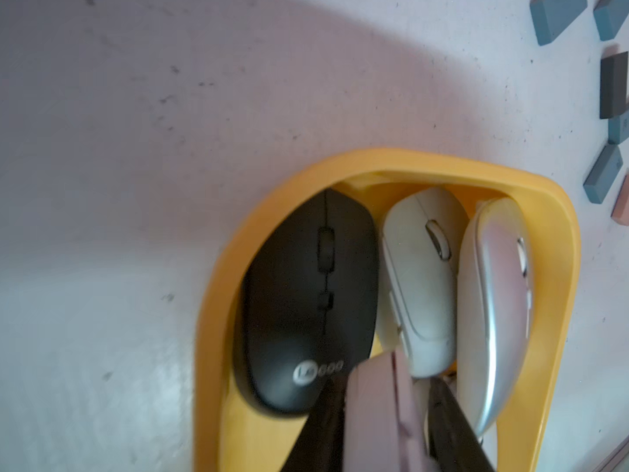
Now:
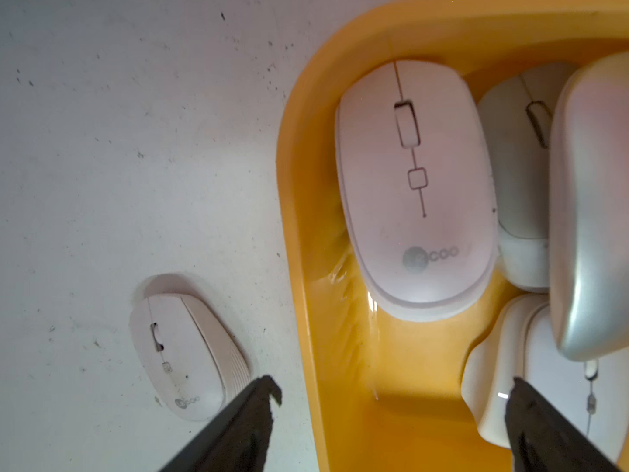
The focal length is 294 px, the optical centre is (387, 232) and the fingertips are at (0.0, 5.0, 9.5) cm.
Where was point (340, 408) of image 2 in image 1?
out of view
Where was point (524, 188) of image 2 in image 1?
[432, 298]
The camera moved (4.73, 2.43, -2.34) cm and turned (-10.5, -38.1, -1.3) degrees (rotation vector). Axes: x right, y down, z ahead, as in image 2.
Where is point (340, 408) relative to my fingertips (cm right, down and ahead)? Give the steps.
In image 1: out of view, so can't triangulate
Depth ≈ 16.3 cm
Right of the camera ≈ -2.6 cm
Down from the camera ≈ 9.2 cm
Offset = (right, down, depth) - fingertips = (-2.6, 9.2, 16.3) - (0.0, 5.0, 9.5) = (-2.6, 4.2, 6.8) cm
Is that point where the fingertips would close? no
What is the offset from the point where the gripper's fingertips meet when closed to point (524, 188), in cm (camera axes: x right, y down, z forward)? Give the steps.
In image 1: (432, 298)
Lens distortion: small
Corrected for the turn = (432, 298) rotated by (10.5, 38.1, 1.3) degrees = (692, 261)
Shift in x = 692 - 524 = 168 px
Pixels from centre = 692 - 387 = 305 px
Depth = (focal length * move right - pixels from centre * move ahead) / shift = (294 * 4.73 - 305 * (-2.34)) / 168 = (1390.62 - (-713.7)) / 168 = 2104.32 / 168 = 12.5 cm
Right of the camera ≈ 5.8 cm
Down from the camera ≈ -1.7 cm
Offset = (right, down, depth) - fingertips = (5.8, -1.7, 12.5) - (0.0, 5.0, 9.5) = (5.8, -6.7, 3.0) cm
Is that point where the fingertips would close? no
